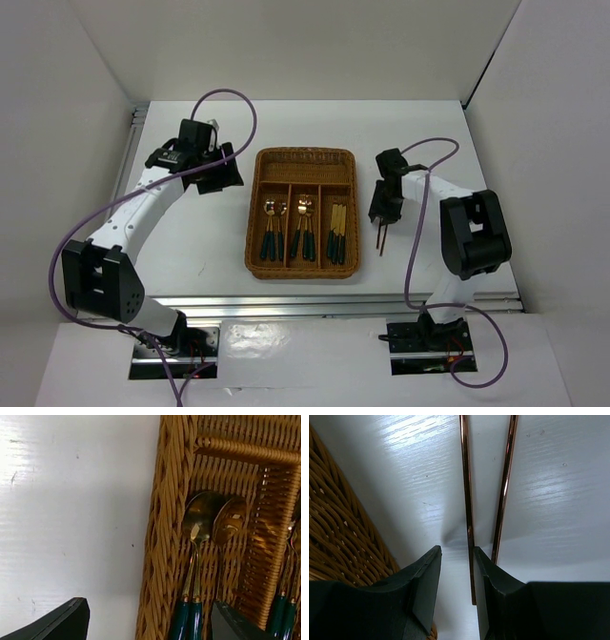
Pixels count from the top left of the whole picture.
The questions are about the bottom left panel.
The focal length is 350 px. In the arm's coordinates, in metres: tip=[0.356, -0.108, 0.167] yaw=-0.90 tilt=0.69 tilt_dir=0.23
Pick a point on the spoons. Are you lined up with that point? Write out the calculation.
Spoons: at (194, 636)
Spot straight below the gripper: (94, 542)
Offset right in the image ≈ 0.088 m
Offset up in the image ≈ -0.093 m
Image right, in the arm's axes = (cos(yaw), sin(yaw)) = (cos(-0.90), sin(-0.90)) = (0.622, -0.783)
Image up, in the arm's axes = (-sin(yaw), cos(yaw)) = (0.783, 0.622)
Move = offset right × image right + offset up × image up = 0.088 × (0.622, -0.783) + (-0.093) × (0.783, 0.622) = (-0.018, -0.127) m
Goal = tip + move = (0.356, -0.108) + (-0.018, -0.127) = (0.338, -0.235) m
Length of the move = √((-0.018)² + (-0.127)²) = 0.128 m
Lined up (within 0.02 m)? 0.128 ≥ 0.02, so no
